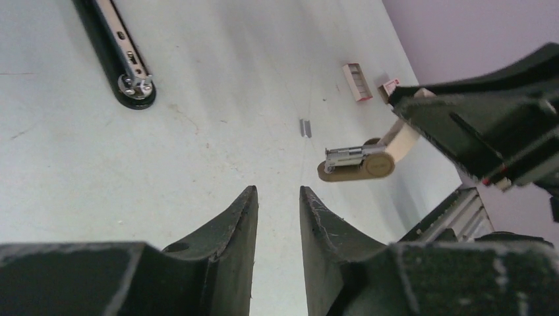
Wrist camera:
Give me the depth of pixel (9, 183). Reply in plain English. Looking through the camera, pixel (9, 183) is about 200 mm away.
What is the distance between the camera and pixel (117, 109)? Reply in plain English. The distance from the camera to pixel (117, 109) comes out to 257 mm.
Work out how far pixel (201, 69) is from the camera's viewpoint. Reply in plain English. Seen from the camera, pixel (201, 69) lies at a depth of 324 mm.
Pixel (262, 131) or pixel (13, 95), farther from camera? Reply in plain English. In this photo, of pixel (262, 131) and pixel (13, 95), the more distant one is pixel (262, 131).
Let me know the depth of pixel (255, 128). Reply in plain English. Pixel (255, 128) is at a depth of 345 mm.
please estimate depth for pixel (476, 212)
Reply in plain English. The distance from the camera to pixel (476, 212) comes out to 652 mm.
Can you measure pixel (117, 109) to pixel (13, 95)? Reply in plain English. The direct distance between pixel (117, 109) and pixel (13, 95) works out to 69 mm.
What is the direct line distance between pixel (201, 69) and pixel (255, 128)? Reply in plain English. The actual distance between pixel (201, 69) and pixel (255, 128) is close to 91 mm.
